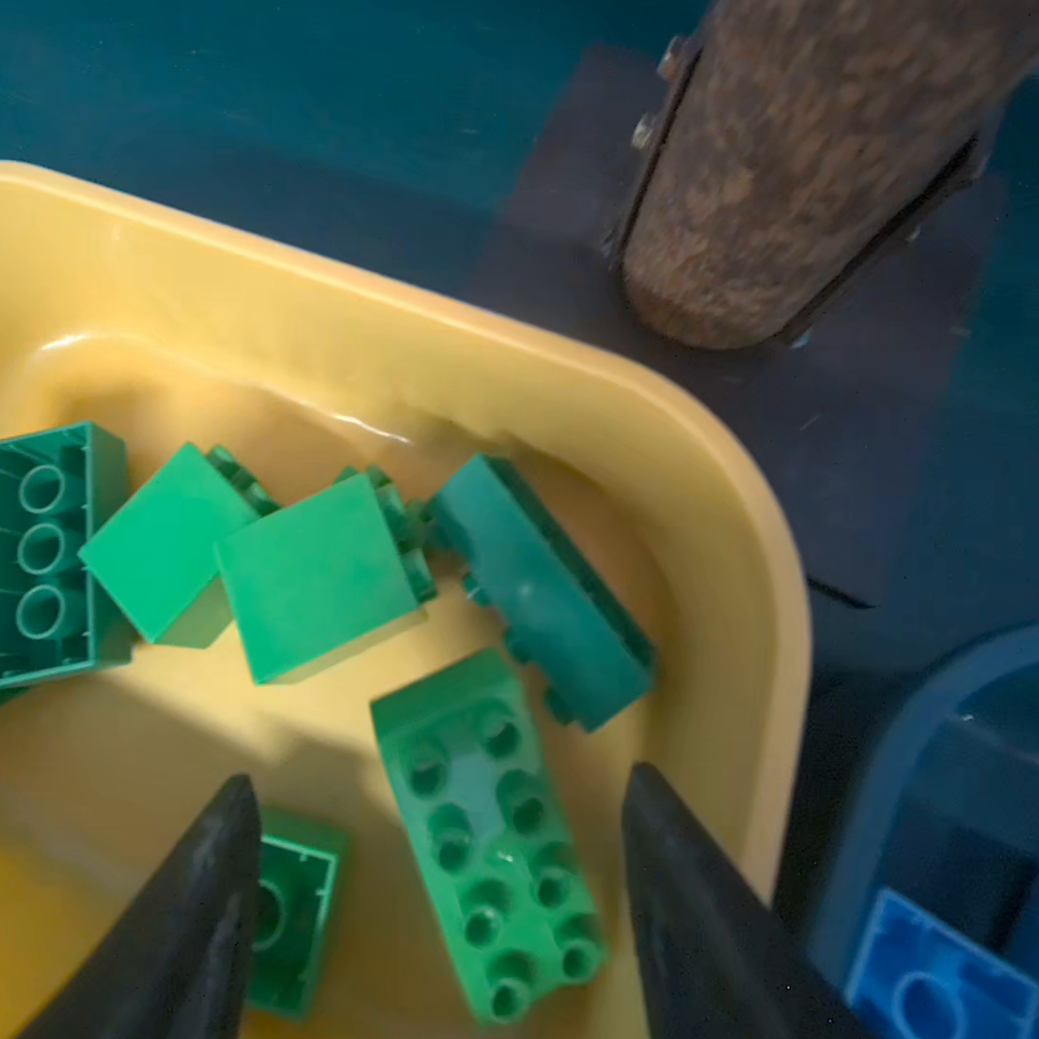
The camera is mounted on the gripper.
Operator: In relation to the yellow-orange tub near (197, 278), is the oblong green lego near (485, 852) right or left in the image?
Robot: Right
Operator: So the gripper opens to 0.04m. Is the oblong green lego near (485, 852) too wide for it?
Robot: No
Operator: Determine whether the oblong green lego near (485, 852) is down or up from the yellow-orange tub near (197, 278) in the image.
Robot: Down
